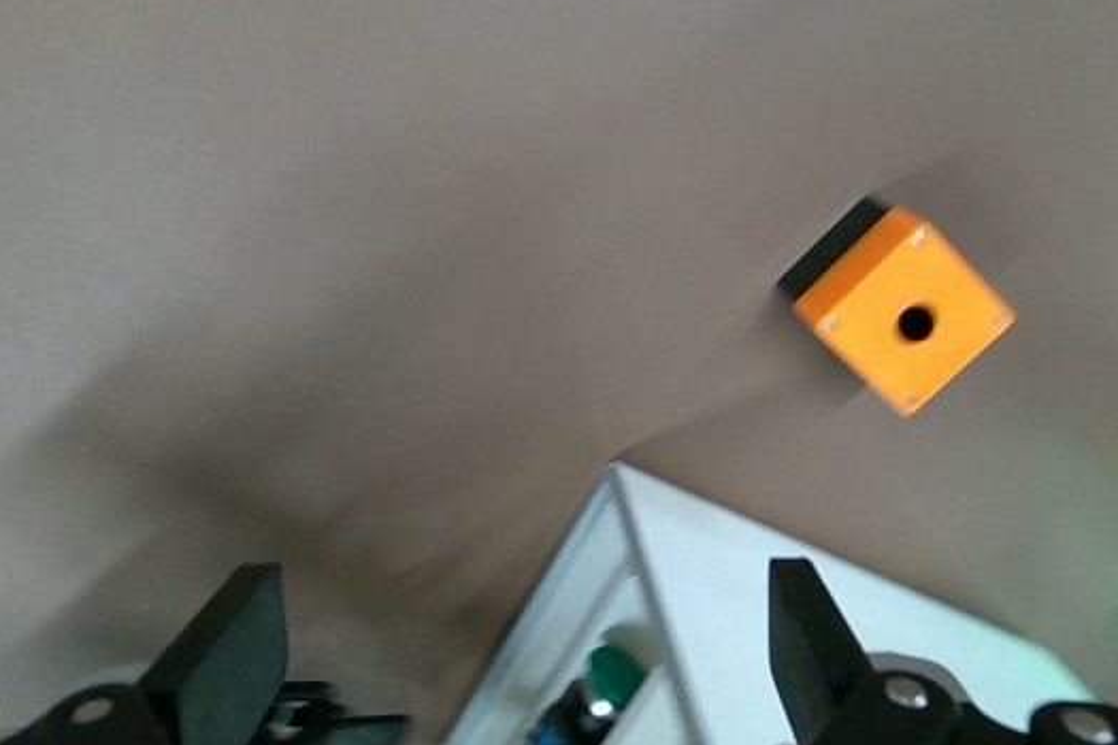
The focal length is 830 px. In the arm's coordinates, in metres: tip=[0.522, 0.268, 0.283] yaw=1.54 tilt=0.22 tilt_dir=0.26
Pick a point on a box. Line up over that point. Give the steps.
Box: at (899, 307)
Spot straight below the gripper: (518, 215)
Offset right in the picture ≈ 0.186 m
Offset up in the picture ≈ -0.036 m
Picture right, in the arm's axes = (cos(yaw), sin(yaw)) = (cos(1.54), sin(1.54)) = (0.031, 1.000)
Picture up, in the arm's axes = (-sin(yaw), cos(yaw)) = (-1.000, 0.031)
Move = offset right * picture right + offset up * picture up = 0.186 * (0.031, 1.000) + (-0.036) * (-1.000, 0.031) = (0.042, 0.185) m
Target = tip + move = (0.522, 0.268) + (0.042, 0.185) = (0.564, 0.453) m
Length of the move = sqrt(0.042^2 + 0.185^2) = 0.190 m
Lined up already (within 0.02 m)? 0.190 >= 0.02, so no
